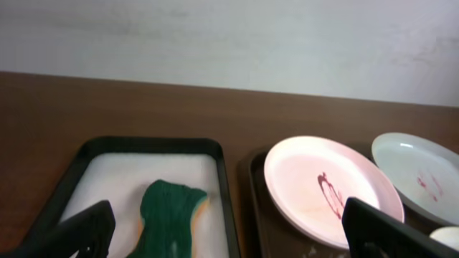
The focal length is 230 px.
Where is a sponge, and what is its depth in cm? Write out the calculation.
Pixel: (174, 203)
Endpoints: (141, 218), (194, 231)
Size in the image = sqrt((194 - 141)**2 + (231 - 218)**2) = 55 px
Real size ~ 5.6 cm
Distance from the camera = focal length * real size / size in the image = 230 * 5.6 / 55 = 23.4 cm
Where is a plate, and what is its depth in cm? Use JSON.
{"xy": [319, 173], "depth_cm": 35.9}
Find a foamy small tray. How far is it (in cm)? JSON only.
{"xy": [120, 163], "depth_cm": 32.5}
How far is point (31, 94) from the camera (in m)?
0.474
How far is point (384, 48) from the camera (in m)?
0.616
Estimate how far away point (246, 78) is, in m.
0.619
